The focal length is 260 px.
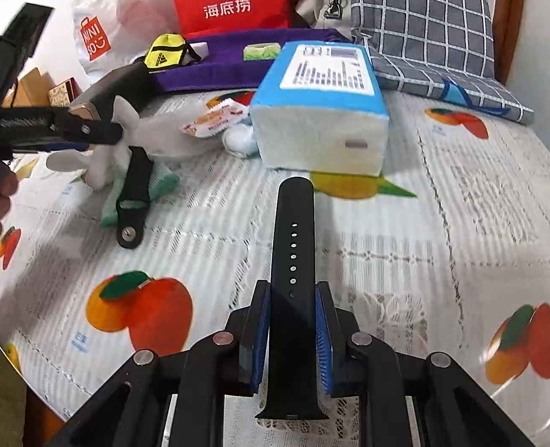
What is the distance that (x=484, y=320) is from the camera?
0.104 metres

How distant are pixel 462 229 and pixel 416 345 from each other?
0.087 m

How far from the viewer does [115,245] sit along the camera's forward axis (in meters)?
0.165

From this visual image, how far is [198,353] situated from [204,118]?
21.4cm

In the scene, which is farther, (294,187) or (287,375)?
(294,187)

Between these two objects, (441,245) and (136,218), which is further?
(136,218)

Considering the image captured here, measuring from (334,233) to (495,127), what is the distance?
26.7 centimetres

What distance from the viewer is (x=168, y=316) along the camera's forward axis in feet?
0.432

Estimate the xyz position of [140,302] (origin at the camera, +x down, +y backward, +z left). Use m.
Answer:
(0.047, -0.138, 0.082)

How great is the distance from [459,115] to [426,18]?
0.212 metres

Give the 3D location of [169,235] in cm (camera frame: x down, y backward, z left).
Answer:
(0.8, -16.5, 7.1)

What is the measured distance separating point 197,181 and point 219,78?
17.3cm

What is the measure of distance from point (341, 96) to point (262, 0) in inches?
15.21

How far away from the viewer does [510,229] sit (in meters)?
0.135

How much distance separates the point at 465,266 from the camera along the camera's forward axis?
0.415 feet

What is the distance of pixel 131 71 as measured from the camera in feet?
0.857

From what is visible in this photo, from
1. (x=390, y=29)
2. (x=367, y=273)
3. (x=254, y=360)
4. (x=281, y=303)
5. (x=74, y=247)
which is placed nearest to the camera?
(x=254, y=360)

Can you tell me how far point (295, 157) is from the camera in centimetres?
17.9

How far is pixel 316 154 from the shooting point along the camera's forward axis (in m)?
0.173

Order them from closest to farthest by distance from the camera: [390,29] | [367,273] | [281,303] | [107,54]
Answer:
[281,303] → [367,273] → [390,29] → [107,54]

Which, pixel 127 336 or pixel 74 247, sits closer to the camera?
pixel 127 336

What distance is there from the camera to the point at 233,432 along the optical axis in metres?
0.092

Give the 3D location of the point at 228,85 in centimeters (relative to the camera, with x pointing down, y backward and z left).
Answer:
(-17.0, -28.9, 6.0)
